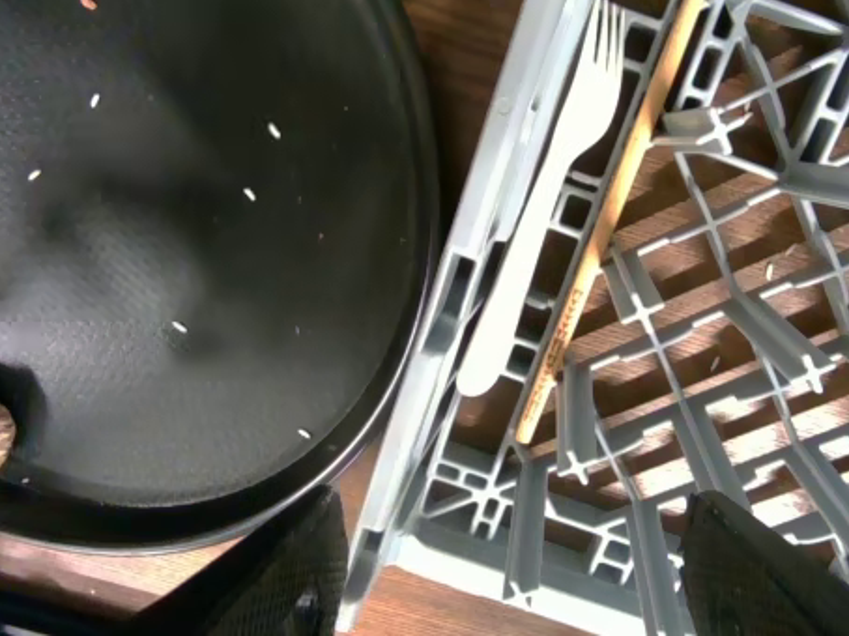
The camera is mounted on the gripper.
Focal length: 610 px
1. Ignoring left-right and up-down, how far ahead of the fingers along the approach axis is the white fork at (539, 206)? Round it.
16 cm
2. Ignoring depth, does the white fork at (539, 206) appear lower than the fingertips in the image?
no
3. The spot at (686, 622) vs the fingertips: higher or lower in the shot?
lower
